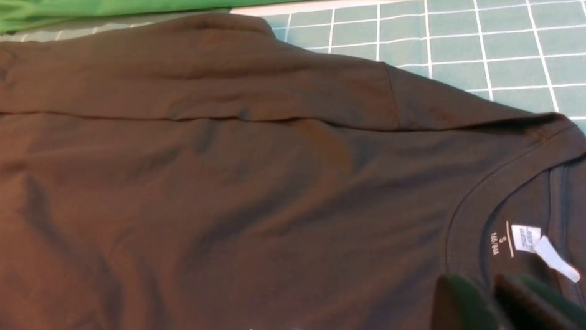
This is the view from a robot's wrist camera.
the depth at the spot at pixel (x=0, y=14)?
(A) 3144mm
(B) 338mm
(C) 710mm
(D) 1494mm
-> C
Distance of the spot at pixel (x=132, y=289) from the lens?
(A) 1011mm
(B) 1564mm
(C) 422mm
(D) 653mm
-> C
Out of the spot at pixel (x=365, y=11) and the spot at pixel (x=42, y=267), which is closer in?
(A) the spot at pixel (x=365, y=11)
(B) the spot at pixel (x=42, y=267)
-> B
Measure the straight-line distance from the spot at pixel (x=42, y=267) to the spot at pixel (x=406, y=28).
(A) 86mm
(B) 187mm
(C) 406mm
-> C
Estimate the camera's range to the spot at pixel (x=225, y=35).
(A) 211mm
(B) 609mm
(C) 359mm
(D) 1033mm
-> B
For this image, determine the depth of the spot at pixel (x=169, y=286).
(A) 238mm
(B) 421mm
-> B
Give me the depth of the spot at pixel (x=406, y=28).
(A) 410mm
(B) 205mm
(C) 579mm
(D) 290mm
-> C
